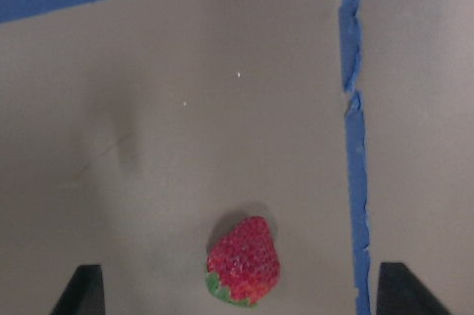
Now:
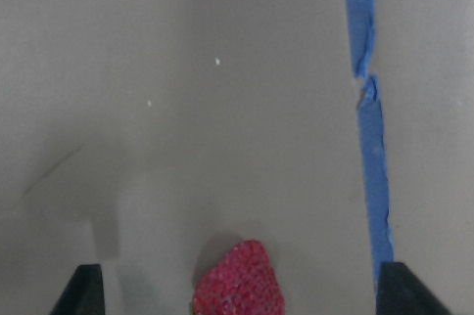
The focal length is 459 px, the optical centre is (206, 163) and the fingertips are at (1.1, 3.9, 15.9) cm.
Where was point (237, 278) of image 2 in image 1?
[244, 244]
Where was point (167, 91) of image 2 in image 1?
[199, 95]
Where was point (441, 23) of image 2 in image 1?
[413, 53]
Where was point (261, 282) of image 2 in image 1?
[263, 248]
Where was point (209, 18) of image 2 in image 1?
[234, 41]
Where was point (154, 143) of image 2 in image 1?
[185, 135]
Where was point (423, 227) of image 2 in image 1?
[394, 215]
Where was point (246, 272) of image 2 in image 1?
[251, 239]
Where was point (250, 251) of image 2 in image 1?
[255, 225]
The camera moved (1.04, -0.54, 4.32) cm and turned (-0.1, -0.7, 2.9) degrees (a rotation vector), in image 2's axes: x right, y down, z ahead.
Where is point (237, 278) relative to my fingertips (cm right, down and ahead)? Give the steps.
In image 1: (244, 244)
Lens distortion: small
Corrected for the turn = (244, 244) rotated by (0.1, 0.7, -2.9) degrees = (254, 241)
Shift in y = 241 − 278 = -37 px
Pixels from centre = 241 − 163 = 78 px
Depth = (focal length × move down − pixels from centre × move ahead) ÷ shift = (459 × (-0.54) − 78 × 4.32) ÷ (-37) = (-247.86 − 336.96) ÷ (-37) = -584.82 ÷ (-37) = 15.8 cm
Right of the camera = (x − centre x) × depth ÷ focal length = (237 − 206) × 15.8 ÷ 459 = 1.1 cm
Down from the camera = (y − centre y) × depth ÷ focal length = (278 − 163) × 15.8 ÷ 459 = 4.0 cm
From the fingertips = (right, down, depth) − fingertips = (1.1, 4.0, 15.8) − (1.1, 3.9, 15.9) = (0.0, 0.1, -0.1) cm
Would closing now pinch that exact spot? yes
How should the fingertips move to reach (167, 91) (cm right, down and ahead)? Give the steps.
In image 1: (199, 95)
Lens distortion: small
Corrected for the turn = (199, 95) rotated by (0.1, 0.7, -2.9) degrees = (201, 94)
Shift in x = 201 − 167 = 34 px
Pixels from centre = 201 − 206 = -5 px
Depth = (focal length × move right − pixels from centre × move ahead) ÷ shift = (459 × 1.04 − (-5) × 4.32) ÷ 34 = (477.36 − (-21.6)) ÷ 34 = 498.96 ÷ 34 = 14.7 cm
Right of the camera = (x − centre x) × depth ÷ focal length = (167 − 206) × 14.7 ÷ 459 = -1.2 cm
Down from the camera = (y − centre y) × depth ÷ focal length = (91 − 163) × 14.7 ÷ 459 = -2.3 cm
From the fingertips = (right, down, depth) − fingertips = (-1.2, -2.3, 14.7) − (1.1, 3.9, 15.9) = (-2.3, -6.2, -1.2) cm
Would closing now pinch that exact spot? no
